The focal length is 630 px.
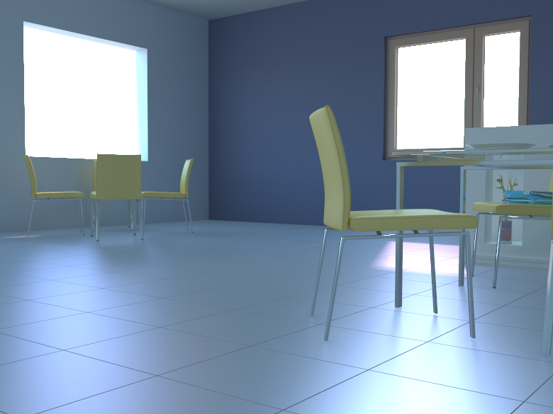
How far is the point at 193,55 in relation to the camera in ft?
25.4

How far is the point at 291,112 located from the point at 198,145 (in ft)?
4.45

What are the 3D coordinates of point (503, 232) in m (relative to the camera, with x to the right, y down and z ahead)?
(1.29, 0.15, 3.53)

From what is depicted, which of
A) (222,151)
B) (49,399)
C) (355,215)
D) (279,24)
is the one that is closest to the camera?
(49,399)

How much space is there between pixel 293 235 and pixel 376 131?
5.19ft

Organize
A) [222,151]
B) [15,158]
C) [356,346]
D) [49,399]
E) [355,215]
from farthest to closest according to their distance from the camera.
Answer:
[222,151]
[15,158]
[355,215]
[356,346]
[49,399]

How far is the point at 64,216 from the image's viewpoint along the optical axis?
6.41 m

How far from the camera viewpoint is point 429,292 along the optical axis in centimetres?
270

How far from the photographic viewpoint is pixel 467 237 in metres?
1.86

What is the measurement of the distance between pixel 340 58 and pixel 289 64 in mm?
686

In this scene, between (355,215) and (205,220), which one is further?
(205,220)

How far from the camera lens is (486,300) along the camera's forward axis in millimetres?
2516

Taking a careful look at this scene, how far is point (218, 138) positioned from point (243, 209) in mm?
970

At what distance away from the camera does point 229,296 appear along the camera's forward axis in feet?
8.55

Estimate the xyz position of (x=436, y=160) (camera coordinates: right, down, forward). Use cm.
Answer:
(61, -18, 239)

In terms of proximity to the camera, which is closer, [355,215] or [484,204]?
[355,215]

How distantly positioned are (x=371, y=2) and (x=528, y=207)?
4.27 meters

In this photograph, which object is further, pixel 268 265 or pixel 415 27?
pixel 415 27

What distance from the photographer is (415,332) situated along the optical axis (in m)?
1.97

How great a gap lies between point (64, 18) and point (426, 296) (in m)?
5.16

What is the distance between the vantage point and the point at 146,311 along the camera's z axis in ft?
7.57

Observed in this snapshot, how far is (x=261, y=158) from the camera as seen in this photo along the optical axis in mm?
7449

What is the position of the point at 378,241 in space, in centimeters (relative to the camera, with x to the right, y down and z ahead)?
(83, 28, 508)
